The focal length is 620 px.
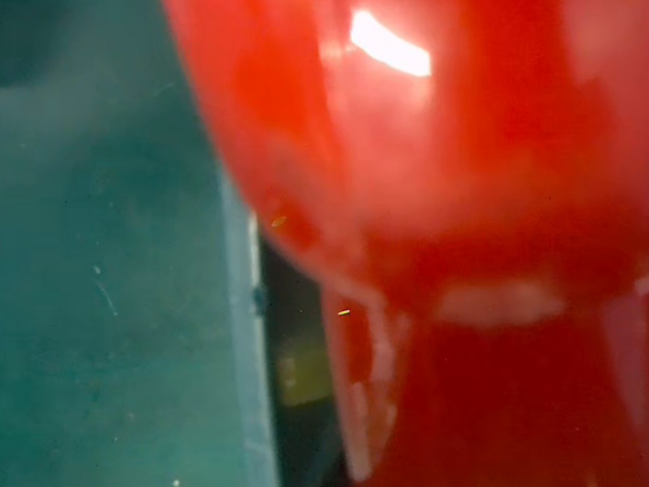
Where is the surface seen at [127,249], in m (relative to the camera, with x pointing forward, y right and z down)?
(0.195, -0.051, -0.001)

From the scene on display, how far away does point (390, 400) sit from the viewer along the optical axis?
67 mm

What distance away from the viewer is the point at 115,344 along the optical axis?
215 mm

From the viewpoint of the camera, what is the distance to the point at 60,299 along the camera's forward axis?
21.5 centimetres

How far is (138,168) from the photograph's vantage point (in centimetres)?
17.9

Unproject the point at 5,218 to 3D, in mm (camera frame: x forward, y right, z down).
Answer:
(208, -86, -9)

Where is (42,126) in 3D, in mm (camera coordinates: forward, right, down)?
(186, -71, -31)

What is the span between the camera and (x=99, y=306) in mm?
210

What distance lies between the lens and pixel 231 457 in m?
0.218

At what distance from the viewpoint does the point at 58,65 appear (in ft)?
0.569

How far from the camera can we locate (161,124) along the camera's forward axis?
169 millimetres

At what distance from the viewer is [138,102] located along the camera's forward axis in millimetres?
168
